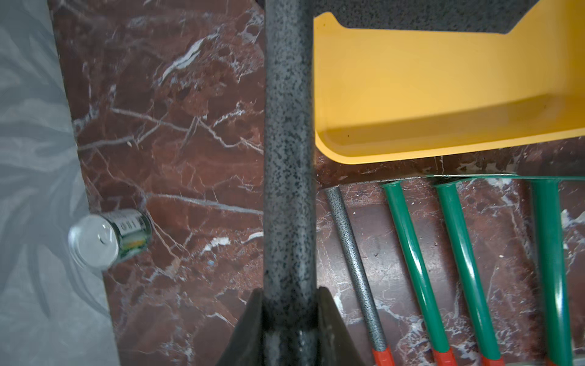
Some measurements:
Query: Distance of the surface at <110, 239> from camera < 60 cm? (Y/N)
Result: Y
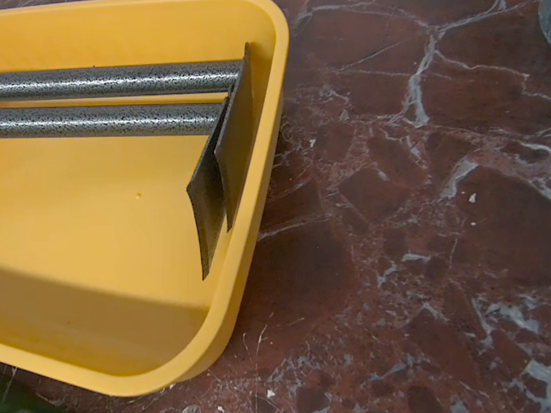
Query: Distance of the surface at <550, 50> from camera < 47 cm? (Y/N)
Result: Y
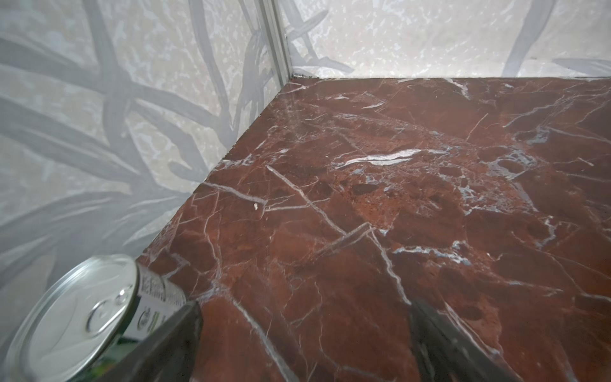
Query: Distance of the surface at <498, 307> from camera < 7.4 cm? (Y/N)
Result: N
